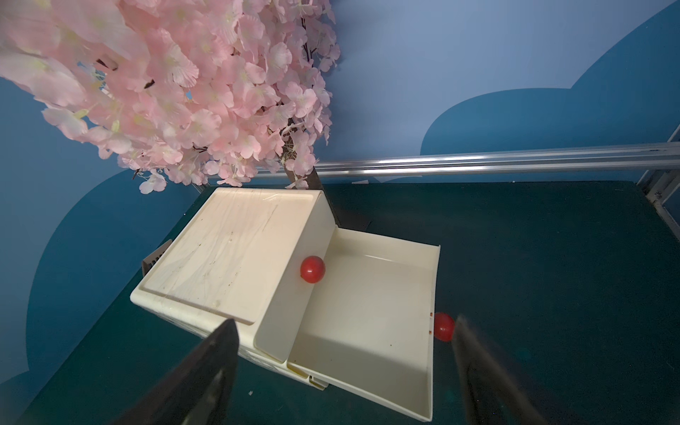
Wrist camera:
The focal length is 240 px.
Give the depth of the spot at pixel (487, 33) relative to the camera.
Approximately 38.2 centimetres.
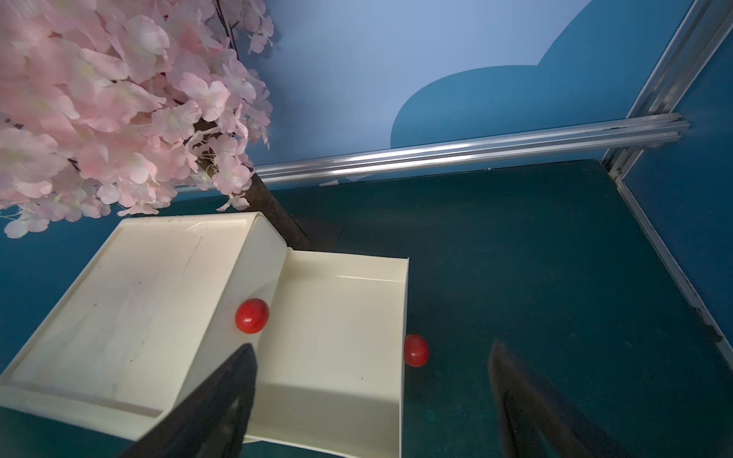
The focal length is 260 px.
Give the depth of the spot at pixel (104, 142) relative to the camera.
Approximately 20.8 centimetres.
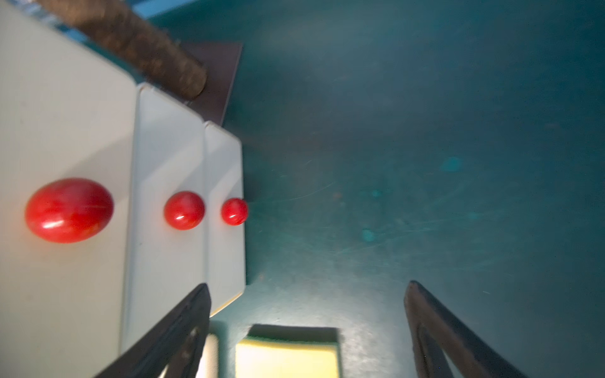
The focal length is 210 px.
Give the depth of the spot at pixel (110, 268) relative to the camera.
Approximately 13.4 centimetres.
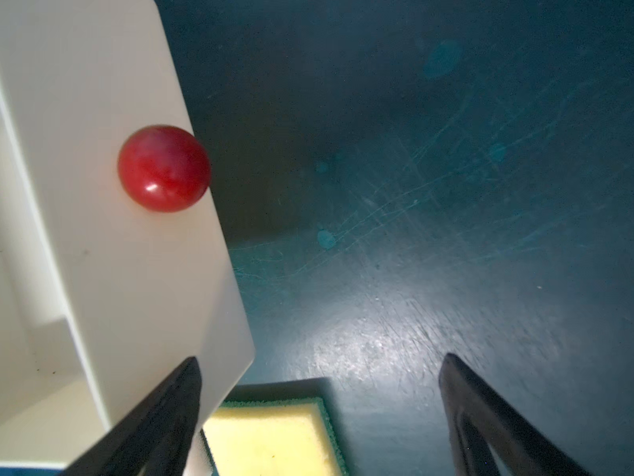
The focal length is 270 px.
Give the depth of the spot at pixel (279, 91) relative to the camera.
Approximately 18.0 centimetres.
